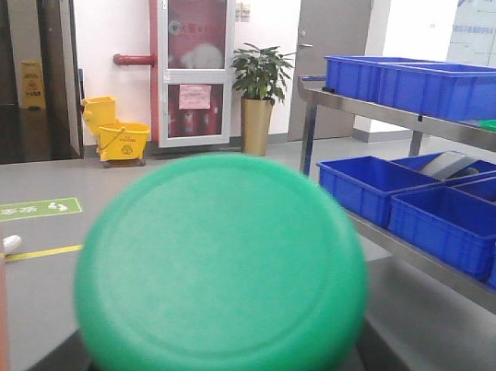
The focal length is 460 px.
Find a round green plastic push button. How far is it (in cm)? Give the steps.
Position in the image: (220, 281)
Edge pixels: (76, 288), (365, 288)
Size in pixels = 365 - 76 = 289 px
Physical size ≈ 4.7 cm
Distance from the camera = focal length × physical size / size in pixels = 460 × 4.7 / 289 = 7.5 cm
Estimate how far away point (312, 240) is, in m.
0.077
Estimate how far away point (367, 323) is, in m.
0.094
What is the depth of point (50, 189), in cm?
328.1
